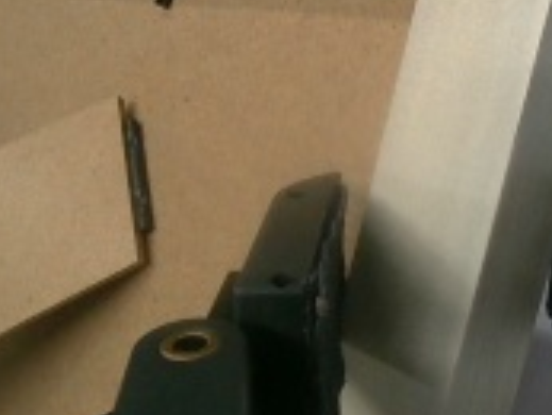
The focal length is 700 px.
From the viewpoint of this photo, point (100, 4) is 22.2 centimeters away.
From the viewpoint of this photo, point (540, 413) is 15.9 centimeters away.
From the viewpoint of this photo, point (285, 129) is 13.9 centimeters away.
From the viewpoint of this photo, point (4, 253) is 18.9 centimeters away.
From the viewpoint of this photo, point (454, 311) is 8.6 centimeters away.
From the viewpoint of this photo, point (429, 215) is 9.0 centimeters away.
